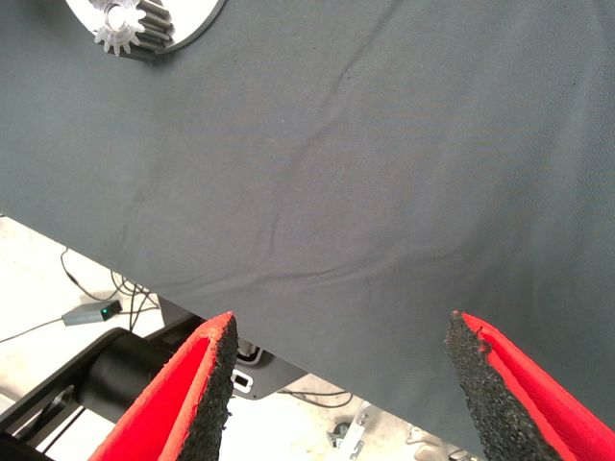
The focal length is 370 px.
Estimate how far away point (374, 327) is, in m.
0.270
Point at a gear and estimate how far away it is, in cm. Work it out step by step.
Position in the image: (135, 26)
Endpoints: (97, 29), (168, 29)
Size in the image = 168 − 97 = 71 px
True size ≈ 4.2 cm
Depth = focal length × true size ÷ size in the image = 370 × 4.2 ÷ 71 = 21.9 cm
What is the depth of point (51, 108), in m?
0.287
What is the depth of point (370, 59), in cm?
22.3
